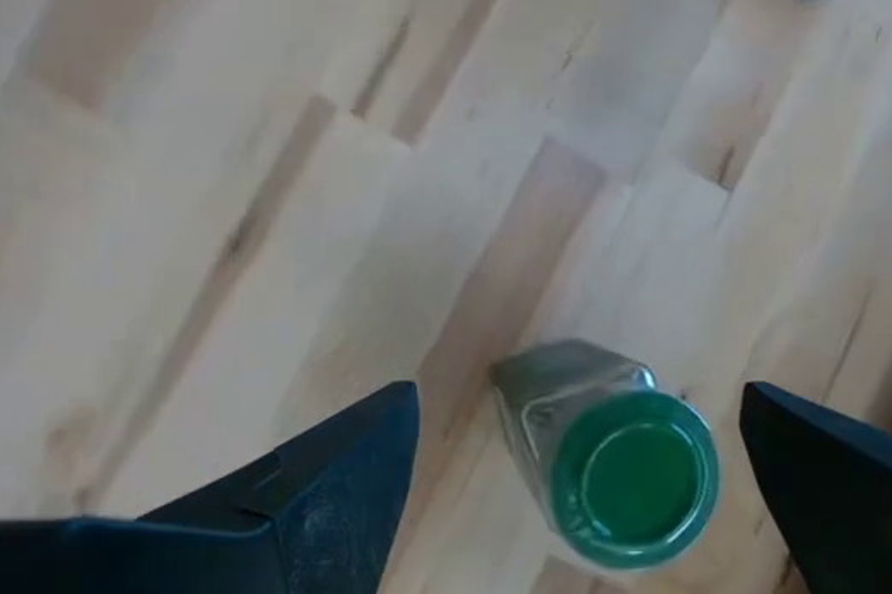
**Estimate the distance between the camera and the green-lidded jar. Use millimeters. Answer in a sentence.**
The estimated depth of the green-lidded jar from the camera is 131 millimetres.

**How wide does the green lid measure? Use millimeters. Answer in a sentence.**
Measured across, the green lid comes to 41 millimetres.

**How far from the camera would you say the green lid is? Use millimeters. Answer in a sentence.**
The camera depth at the green lid is 132 millimetres.

